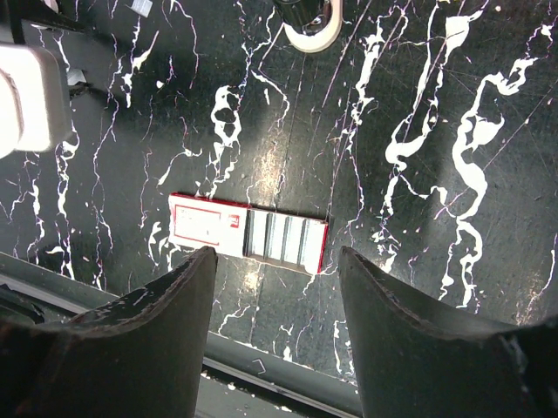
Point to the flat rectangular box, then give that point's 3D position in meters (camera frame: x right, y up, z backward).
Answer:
(248, 230), at (-0.025, -0.013, -0.257)

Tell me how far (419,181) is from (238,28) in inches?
6.48

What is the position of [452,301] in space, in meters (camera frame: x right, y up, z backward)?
(0.114, -0.060, -0.229)

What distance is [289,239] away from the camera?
25.2 centimetres

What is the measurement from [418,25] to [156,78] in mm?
192

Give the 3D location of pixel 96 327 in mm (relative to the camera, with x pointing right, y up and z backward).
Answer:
(-35, -22, -64)

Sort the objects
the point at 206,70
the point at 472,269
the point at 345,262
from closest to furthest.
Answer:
the point at 345,262
the point at 472,269
the point at 206,70

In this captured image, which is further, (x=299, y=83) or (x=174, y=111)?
(x=174, y=111)

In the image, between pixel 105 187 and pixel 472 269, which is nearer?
pixel 472 269

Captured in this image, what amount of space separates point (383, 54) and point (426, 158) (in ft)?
0.234

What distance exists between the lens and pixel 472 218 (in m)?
0.216

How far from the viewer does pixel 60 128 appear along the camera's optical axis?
0.487ft

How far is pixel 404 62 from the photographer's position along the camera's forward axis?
212 mm

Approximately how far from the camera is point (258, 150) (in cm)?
25.2

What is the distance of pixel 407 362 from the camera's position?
2.76 inches

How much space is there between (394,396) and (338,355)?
0.642 feet

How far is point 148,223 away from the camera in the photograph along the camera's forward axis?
29.5 centimetres

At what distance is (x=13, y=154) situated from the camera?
330 mm
